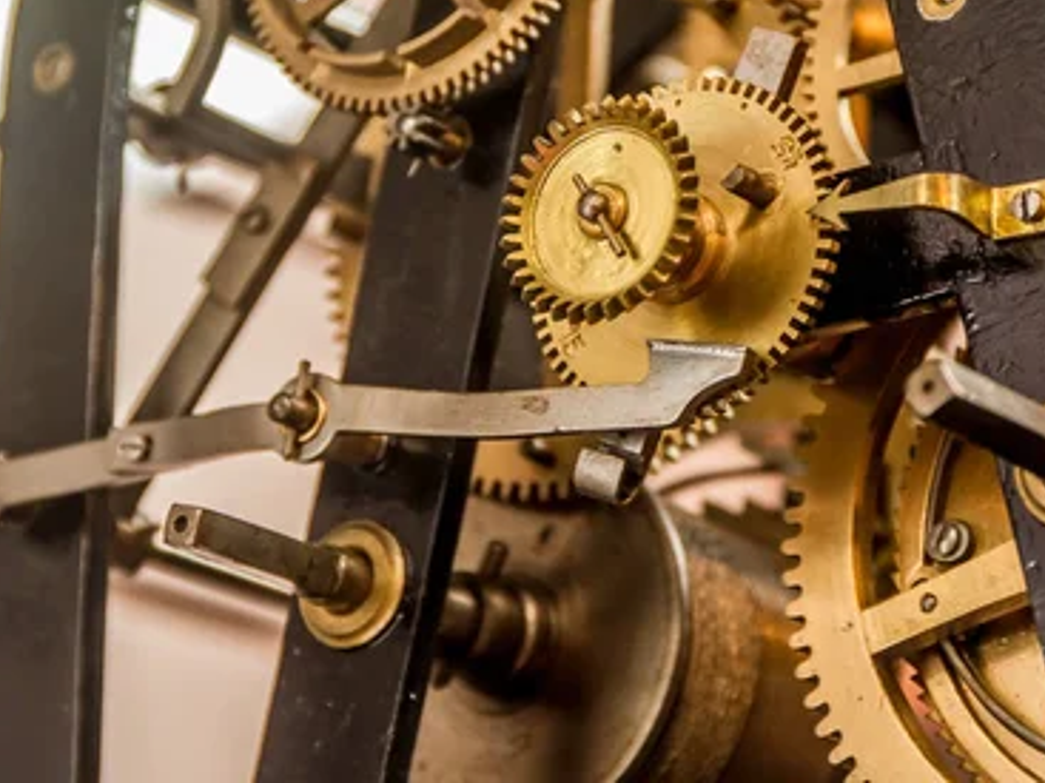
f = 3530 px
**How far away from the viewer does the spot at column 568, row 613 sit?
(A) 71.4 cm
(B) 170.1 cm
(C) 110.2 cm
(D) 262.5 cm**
(B)

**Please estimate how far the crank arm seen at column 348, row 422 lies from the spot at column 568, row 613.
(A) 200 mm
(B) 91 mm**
(A)

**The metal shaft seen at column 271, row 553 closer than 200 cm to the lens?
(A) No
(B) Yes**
(B)

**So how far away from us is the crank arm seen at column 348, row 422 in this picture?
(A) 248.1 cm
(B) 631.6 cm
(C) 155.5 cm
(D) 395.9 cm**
(C)

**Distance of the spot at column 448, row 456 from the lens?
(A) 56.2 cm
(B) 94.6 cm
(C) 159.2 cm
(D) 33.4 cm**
(C)

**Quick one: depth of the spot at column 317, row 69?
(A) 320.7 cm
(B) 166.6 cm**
(B)

